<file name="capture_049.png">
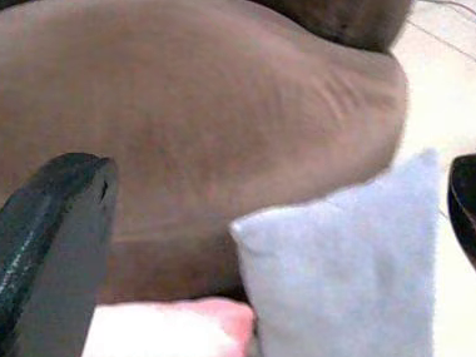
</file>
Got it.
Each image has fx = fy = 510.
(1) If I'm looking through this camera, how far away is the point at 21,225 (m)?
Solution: The range from the camera to the point at 21,225 is 0.069 m.
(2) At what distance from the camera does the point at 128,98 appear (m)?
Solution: The point at 128,98 has a depth from the camera of 0.568 m.
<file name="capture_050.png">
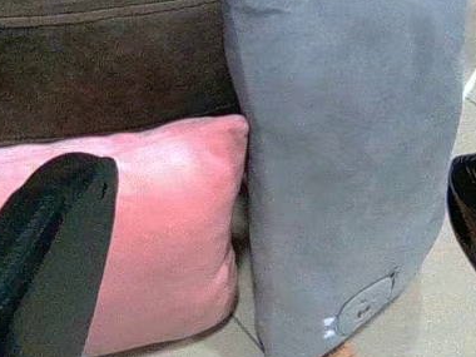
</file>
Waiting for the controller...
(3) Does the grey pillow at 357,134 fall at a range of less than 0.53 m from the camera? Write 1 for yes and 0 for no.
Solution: 1
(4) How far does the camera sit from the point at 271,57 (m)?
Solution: The estimated depth of the point at 271,57 from the camera is 0.345 m.
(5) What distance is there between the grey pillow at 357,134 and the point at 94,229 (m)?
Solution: The estimated distance from the point at 94,229 to the grey pillow at 357,134 is 0.314 m.
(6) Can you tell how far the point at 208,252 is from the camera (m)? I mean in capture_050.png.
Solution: The estimated depth of the point at 208,252 from the camera is 0.442 m.
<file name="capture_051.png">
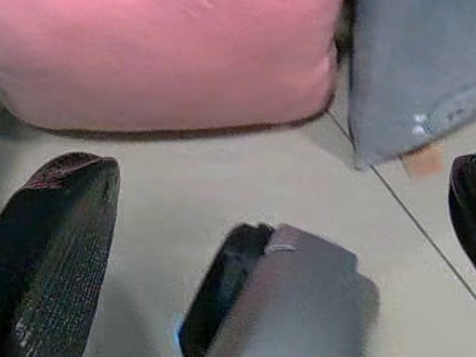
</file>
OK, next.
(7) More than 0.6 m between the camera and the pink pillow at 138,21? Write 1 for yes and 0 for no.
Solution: 0
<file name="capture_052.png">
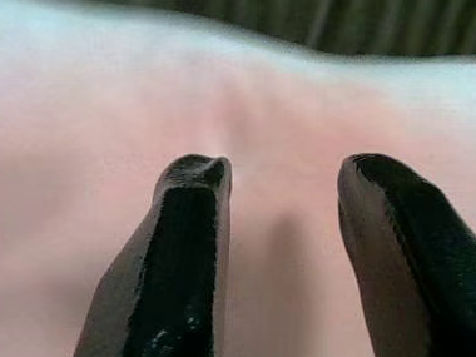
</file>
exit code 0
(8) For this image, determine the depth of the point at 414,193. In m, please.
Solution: The camera sees the point at 414,193 at a depth of 0.075 m.
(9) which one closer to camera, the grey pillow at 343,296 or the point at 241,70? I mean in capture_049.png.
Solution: Of the grey pillow at 343,296 and the point at 241,70, the shallower in depth is the grey pillow at 343,296.
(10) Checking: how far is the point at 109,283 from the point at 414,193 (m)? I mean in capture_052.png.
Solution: Measured point to point, the point at 109,283 and the point at 414,193 are 0.044 m apart.
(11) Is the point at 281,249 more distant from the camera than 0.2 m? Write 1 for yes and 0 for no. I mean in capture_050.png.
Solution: 1
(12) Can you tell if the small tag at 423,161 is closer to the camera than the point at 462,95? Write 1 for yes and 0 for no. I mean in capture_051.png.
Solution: 0
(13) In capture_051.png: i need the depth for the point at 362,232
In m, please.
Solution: The point at 362,232 appears at a camera distance of 0.549 m.
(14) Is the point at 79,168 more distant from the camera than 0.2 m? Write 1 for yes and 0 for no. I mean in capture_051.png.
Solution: 0
